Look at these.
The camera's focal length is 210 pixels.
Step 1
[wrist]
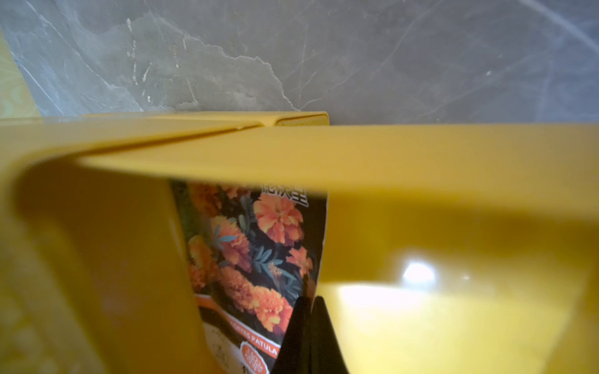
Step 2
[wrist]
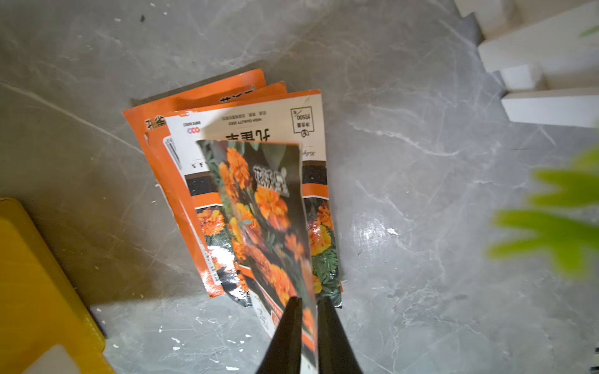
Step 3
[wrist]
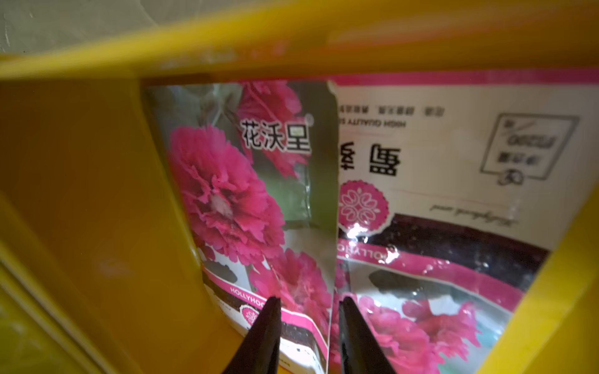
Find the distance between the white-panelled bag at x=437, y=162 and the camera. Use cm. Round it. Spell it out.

Seven centimetres.

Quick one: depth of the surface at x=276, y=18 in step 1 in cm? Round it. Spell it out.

Fifteen centimetres.

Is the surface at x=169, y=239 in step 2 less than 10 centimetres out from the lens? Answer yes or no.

No.

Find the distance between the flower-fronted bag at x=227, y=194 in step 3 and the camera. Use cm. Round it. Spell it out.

Ten centimetres.

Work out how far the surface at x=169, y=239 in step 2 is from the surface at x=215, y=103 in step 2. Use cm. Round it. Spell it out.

Thirteen centimetres.

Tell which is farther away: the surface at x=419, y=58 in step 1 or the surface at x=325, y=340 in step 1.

The surface at x=419, y=58 in step 1.

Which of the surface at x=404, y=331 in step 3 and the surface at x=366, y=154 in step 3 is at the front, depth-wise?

The surface at x=366, y=154 in step 3.

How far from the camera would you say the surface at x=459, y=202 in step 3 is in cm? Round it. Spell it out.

Seven centimetres.

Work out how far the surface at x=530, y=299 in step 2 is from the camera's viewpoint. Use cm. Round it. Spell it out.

Twenty centimetres.

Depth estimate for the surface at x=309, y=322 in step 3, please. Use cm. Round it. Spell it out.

Eleven centimetres.

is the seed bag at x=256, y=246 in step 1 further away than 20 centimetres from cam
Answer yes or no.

No.

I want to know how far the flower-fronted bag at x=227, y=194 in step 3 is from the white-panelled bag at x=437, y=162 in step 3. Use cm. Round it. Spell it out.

Eight centimetres.

